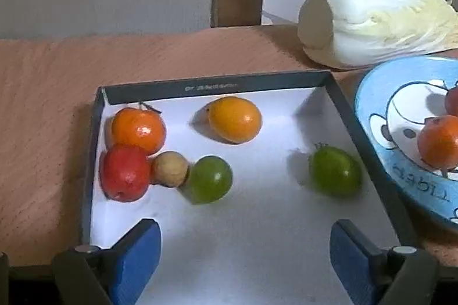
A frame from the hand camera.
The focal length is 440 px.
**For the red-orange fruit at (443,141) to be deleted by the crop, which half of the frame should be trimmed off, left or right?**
Right.

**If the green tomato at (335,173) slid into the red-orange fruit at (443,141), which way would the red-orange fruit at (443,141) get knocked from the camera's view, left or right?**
Right.

